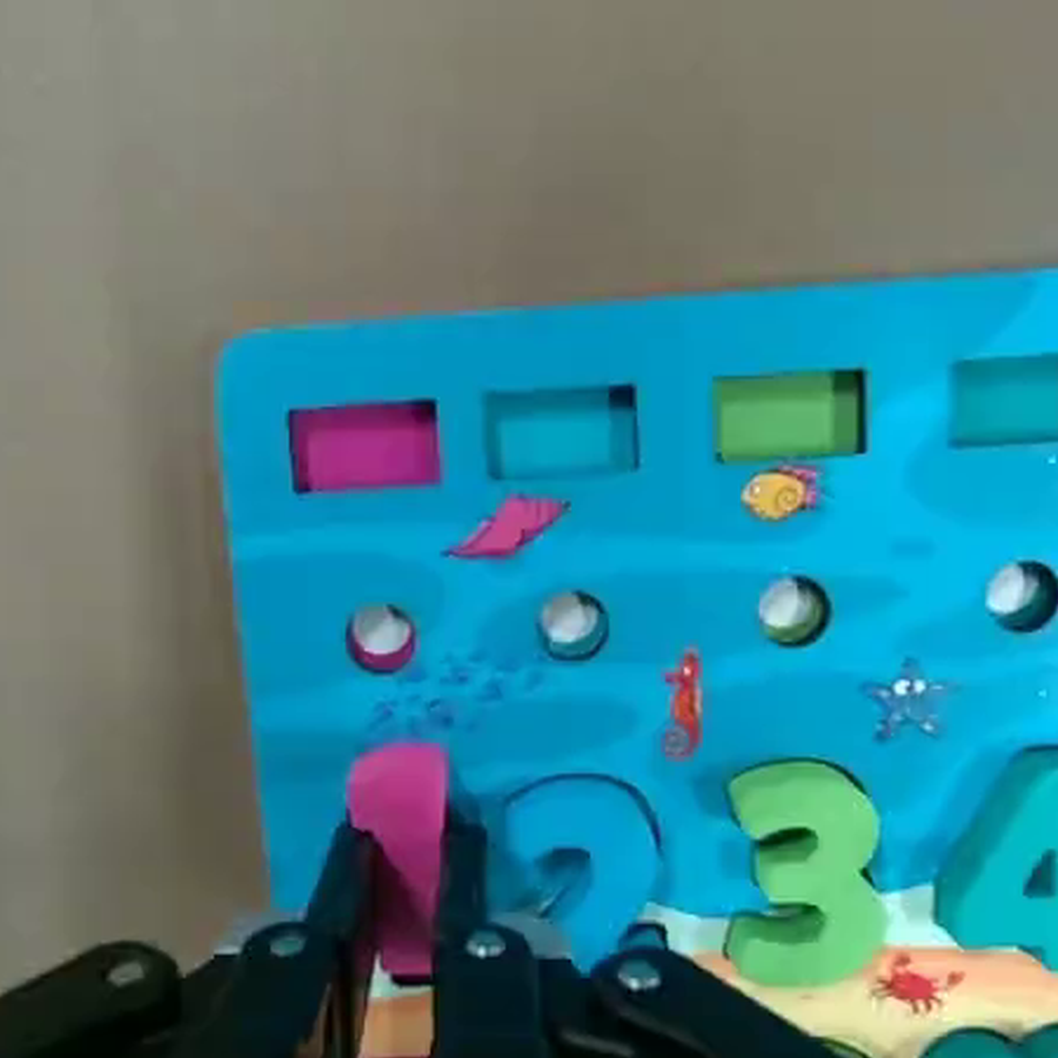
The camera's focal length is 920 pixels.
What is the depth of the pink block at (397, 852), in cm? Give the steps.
Real size ≈ 4.0 cm
Endpoints: (397, 744), (397, 976)
Apparent size = 976 − 744 = 232 px
Distance = focal length × real size ÷ apparent size = 920 × 4.0 ÷ 232 = 15.9 cm
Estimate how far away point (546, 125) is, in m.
0.158
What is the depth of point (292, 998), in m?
0.099
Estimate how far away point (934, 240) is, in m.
0.159
